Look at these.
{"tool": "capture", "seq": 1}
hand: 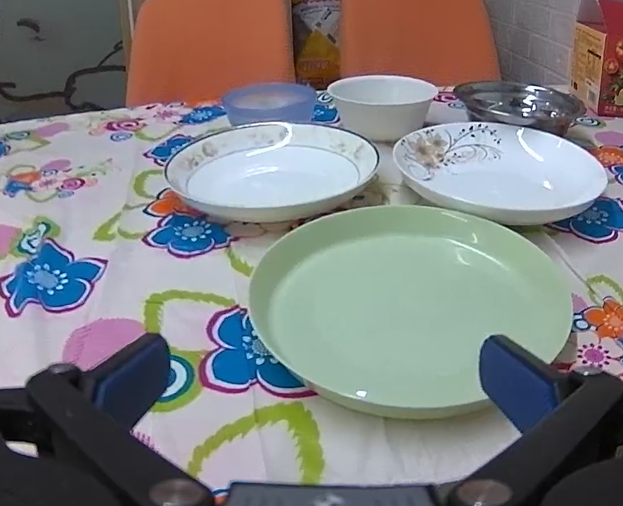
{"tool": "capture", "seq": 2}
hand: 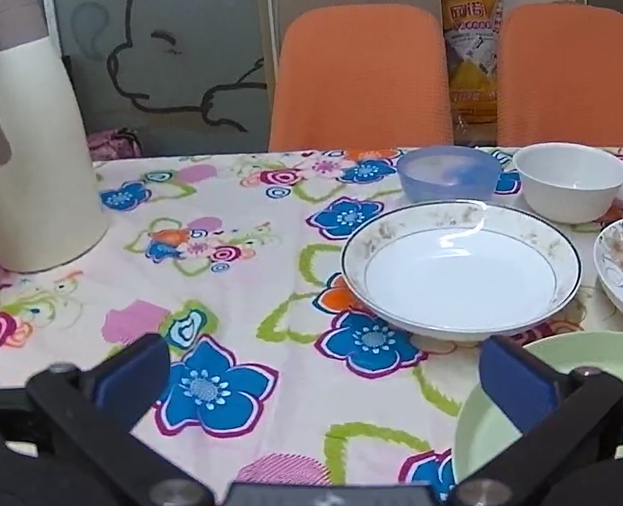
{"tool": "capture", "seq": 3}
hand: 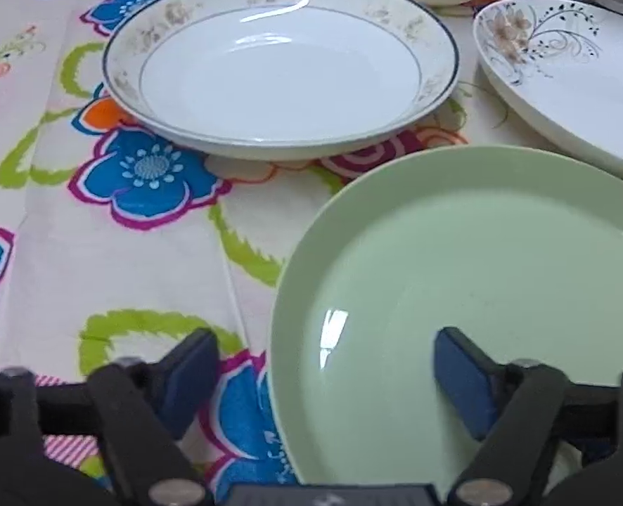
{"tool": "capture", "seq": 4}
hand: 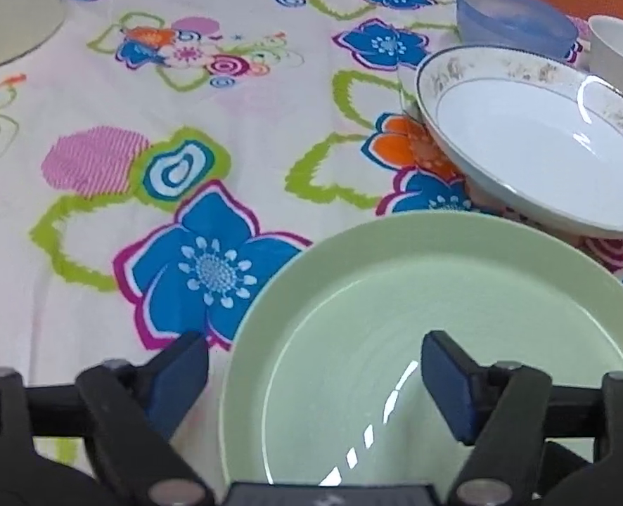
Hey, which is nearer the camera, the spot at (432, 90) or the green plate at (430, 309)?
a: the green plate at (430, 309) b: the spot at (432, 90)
a
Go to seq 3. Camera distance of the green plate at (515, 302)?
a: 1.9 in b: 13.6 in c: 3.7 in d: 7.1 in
d
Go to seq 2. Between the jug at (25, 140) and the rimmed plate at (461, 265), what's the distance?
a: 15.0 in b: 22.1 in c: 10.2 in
a
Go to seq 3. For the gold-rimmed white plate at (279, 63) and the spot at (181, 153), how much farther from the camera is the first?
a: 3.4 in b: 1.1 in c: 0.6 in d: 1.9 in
d
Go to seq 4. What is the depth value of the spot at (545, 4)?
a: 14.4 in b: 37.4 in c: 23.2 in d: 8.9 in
a
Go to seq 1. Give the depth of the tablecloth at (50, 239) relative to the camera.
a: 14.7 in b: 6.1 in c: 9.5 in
a
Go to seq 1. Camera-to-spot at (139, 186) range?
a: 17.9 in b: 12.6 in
a
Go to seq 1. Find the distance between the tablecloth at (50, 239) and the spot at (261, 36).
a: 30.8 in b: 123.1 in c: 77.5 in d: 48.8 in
a
